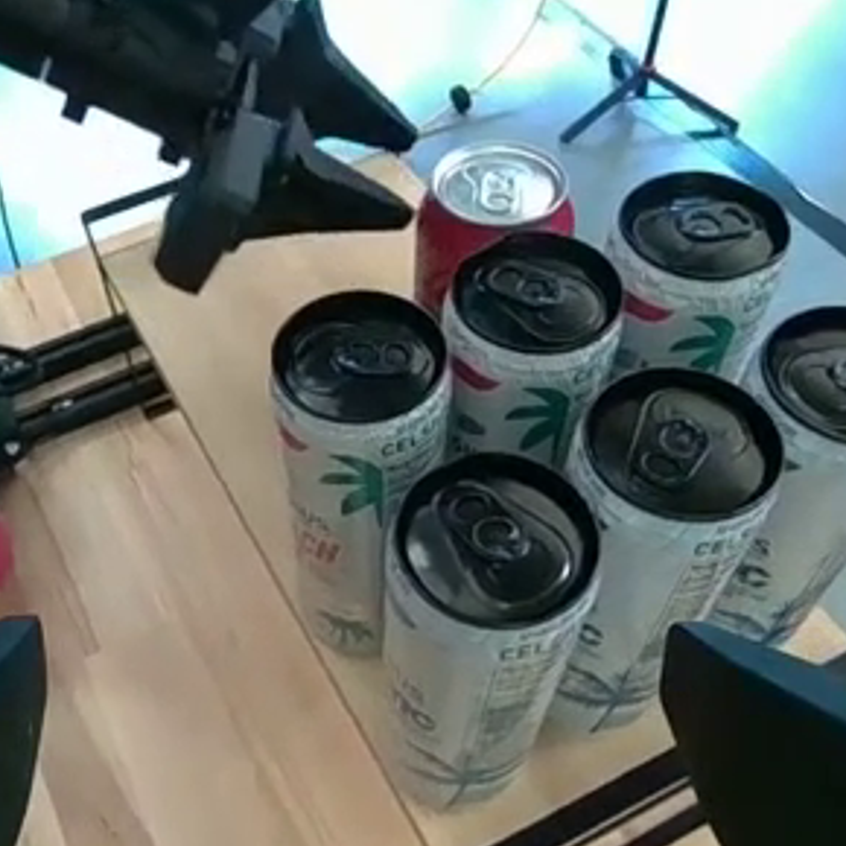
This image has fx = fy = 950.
Q: Camera-wise, the black-topped silver can seen at (494, 541) or the red can seen at (500, 185), which is closer?
A: the black-topped silver can B: the red can
A: A
Q: Give your best guess for how wide the black-topped silver can seen at (494, 541) is.
A: 0.051 meters B: 0.100 meters C: 0.026 meters D: 0.013 meters
A: A
Q: Depth estimate for the tall silver printed beverage can seen at (360, 348), please.
A: 0.295 meters B: 0.500 meters
A: A
